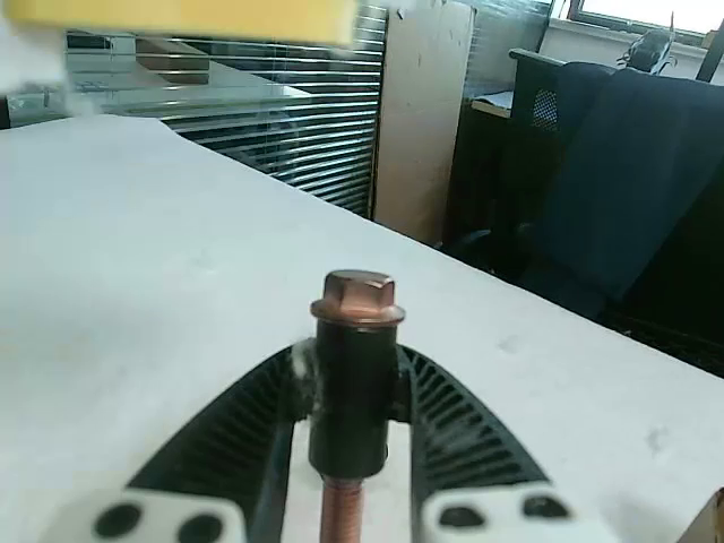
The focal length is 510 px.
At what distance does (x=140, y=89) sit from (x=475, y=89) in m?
1.427

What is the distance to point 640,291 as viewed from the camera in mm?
587

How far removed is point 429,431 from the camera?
3.82 inches

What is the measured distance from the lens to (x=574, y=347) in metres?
0.411

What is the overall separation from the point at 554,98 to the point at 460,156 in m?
1.557

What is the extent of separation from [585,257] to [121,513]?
49.6 cm

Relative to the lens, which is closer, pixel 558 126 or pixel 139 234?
pixel 139 234

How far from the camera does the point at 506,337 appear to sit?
0.404 metres

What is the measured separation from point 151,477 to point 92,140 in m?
0.631

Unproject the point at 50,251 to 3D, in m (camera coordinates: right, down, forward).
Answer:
(-0.240, -0.016, 0.383)

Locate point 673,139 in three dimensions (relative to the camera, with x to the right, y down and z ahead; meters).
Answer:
(0.265, -0.116, 0.449)

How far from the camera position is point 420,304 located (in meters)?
0.421

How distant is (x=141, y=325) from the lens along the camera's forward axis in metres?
0.325

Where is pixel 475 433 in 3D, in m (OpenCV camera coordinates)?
(0.020, 0.030, 0.096)

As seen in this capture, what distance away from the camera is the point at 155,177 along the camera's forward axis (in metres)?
0.550

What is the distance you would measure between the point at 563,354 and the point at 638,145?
21.0 cm

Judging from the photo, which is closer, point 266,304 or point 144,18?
point 144,18

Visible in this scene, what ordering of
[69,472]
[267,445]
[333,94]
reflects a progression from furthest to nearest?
[333,94] → [69,472] → [267,445]

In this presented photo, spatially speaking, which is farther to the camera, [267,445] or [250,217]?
[250,217]

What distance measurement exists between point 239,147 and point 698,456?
98.2 centimetres

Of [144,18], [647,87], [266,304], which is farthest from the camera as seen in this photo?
[647,87]

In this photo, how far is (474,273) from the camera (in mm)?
494

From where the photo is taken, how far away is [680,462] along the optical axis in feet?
1.046
